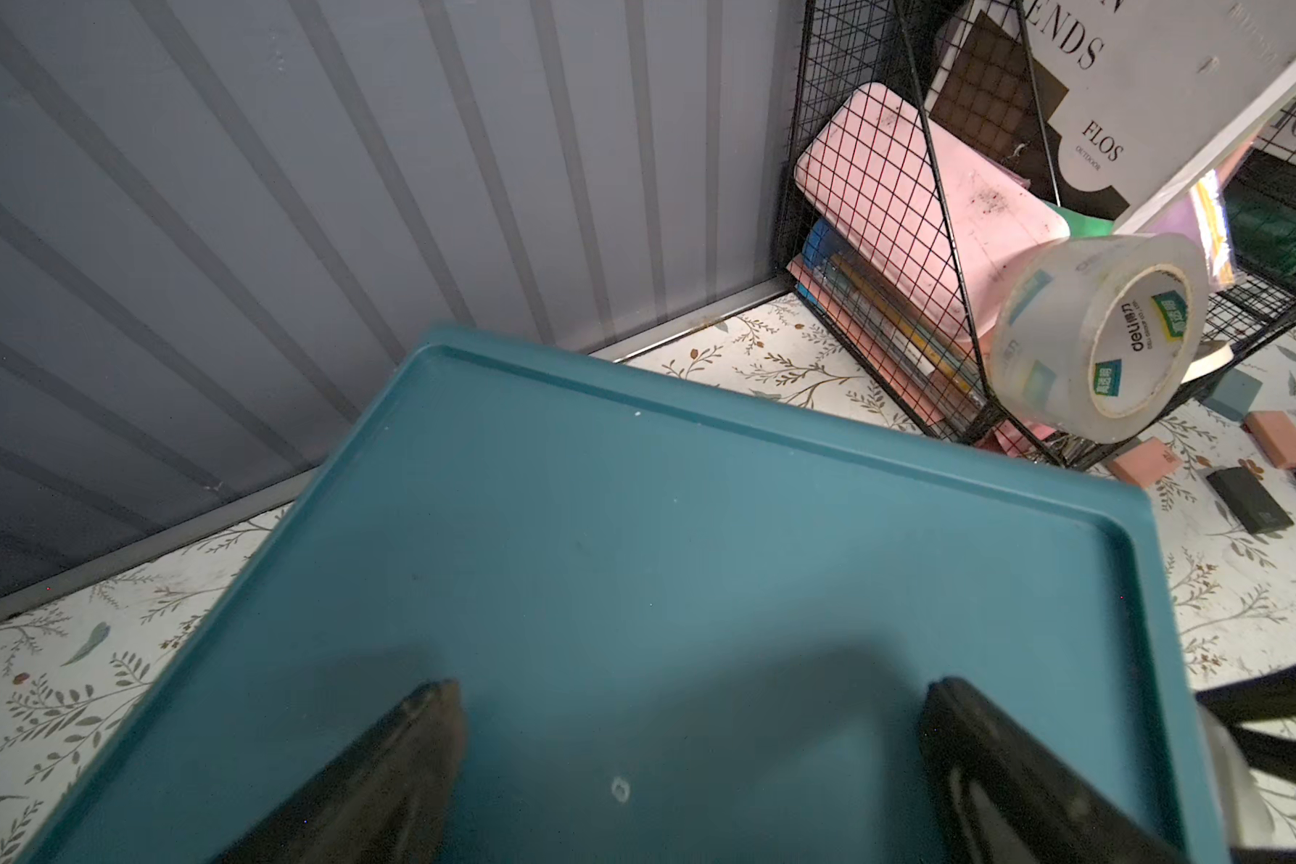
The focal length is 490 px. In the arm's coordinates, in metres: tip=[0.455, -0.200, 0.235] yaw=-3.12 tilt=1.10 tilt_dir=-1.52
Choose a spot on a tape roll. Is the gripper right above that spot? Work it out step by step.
Tape roll: at (1099, 330)
Where the gripper would land: (685, 702)
Error right in the image ≈ 0.212 m
Error up in the image ≈ 0.169 m
Image right, in the arm's axes = (cos(yaw), sin(yaw)) = (cos(-3.12), sin(-3.12)) = (-1.000, -0.022)
Image up, in the arm's axes = (-sin(yaw), cos(yaw)) = (0.022, -1.000)
Move = error right × image right + error up × image up = 0.212 × (-1.000, -0.022) + 0.169 × (0.022, -1.000) = (-0.208, -0.174) m
Target = tip + move = (0.455, -0.200) + (-0.208, -0.174) = (0.247, -0.374) m
Distance to move = √((-0.208)² + (-0.174)²) = 0.271 m
Lined up (within 0.02 m)? 0.271 ≥ 0.02, so no
